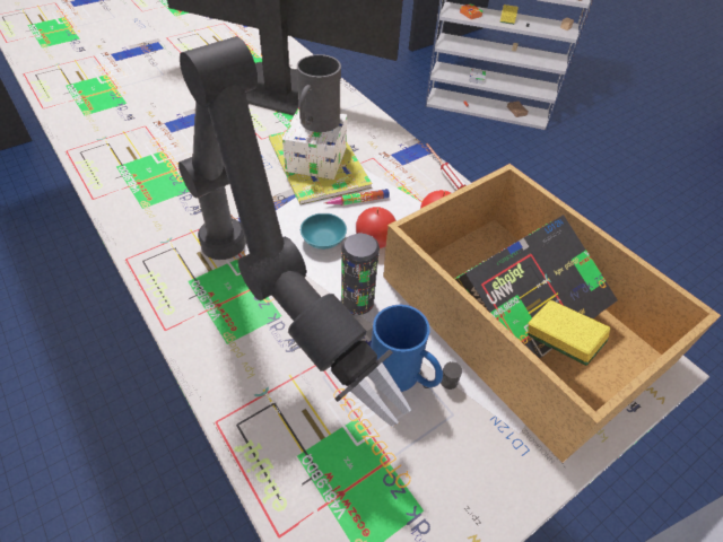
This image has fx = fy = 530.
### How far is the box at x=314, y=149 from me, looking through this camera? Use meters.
0.974

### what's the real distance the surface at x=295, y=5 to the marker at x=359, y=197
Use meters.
0.427

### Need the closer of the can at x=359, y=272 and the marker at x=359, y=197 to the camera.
can

